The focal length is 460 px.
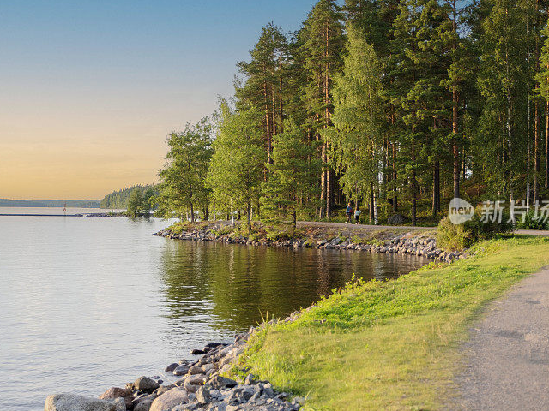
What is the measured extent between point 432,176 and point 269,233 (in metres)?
17.5

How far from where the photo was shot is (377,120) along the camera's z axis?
1683 inches

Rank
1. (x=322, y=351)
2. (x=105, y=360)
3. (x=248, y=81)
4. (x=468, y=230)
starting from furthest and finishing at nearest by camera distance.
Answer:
(x=248, y=81) > (x=468, y=230) > (x=105, y=360) > (x=322, y=351)

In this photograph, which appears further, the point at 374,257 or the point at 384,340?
the point at 374,257

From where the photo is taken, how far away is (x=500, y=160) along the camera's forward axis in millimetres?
38268

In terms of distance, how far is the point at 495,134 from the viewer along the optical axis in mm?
35652

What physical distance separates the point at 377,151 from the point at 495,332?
35316 millimetres

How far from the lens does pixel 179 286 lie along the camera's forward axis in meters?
24.3

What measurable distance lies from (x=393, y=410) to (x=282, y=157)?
1692 inches

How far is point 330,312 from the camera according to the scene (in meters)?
12.5

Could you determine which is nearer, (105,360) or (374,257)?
(105,360)

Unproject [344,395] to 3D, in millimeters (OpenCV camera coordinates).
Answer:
(1037, 2818, 6682)

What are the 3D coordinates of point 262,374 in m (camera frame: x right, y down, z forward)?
(-0.22, 3.06, 8.22)

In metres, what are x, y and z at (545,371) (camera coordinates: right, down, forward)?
(4.28, 2.62, 6.98)

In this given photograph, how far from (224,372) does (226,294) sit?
11994 millimetres

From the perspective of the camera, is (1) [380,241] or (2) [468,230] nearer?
(2) [468,230]

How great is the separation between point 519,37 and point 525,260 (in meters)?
26.6

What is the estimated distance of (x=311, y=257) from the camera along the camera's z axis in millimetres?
34358

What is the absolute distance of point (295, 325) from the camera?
1105cm

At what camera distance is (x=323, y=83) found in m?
49.7

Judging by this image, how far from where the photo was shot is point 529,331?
9.07 m

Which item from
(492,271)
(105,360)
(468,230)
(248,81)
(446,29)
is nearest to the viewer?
(105,360)

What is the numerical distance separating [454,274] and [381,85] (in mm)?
29101
